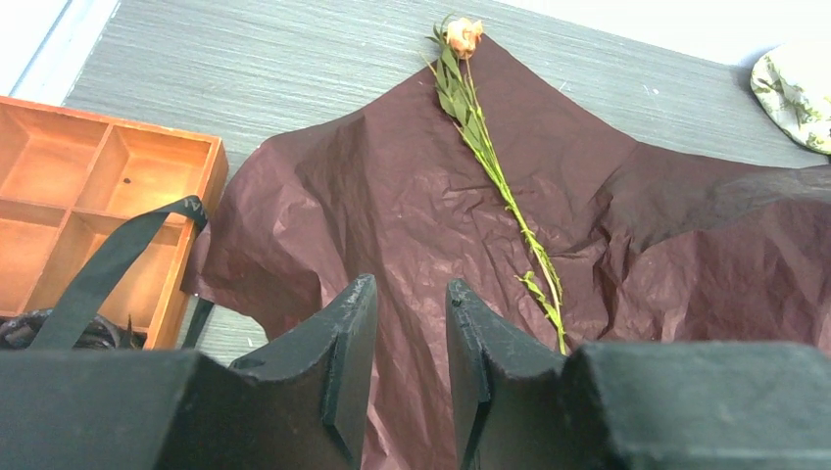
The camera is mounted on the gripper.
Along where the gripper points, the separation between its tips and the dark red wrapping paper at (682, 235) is 17 centimeters.
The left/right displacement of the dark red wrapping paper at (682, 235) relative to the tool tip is 25 centimeters to the right.
